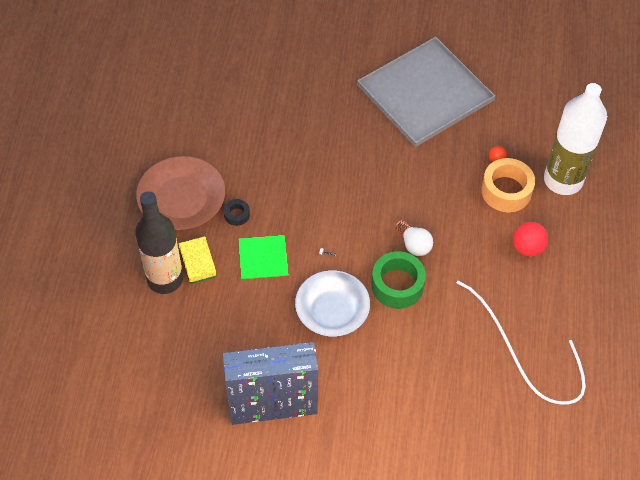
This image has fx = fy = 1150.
Query: How far into the scene is the tray located at (425, 91), counting from the camera? Reply in plain English.
Result: Estimated at 2.65 meters.
Query: Check: the box located at (271, 383) nearer than 5 meters to camera? Reply YES or NO.
Result: YES
Query: How much farther into the scene does pixel (10, 131) lie than the bottle located at (158, 247)? Reply in plain English.
Result: 0.37 meters.
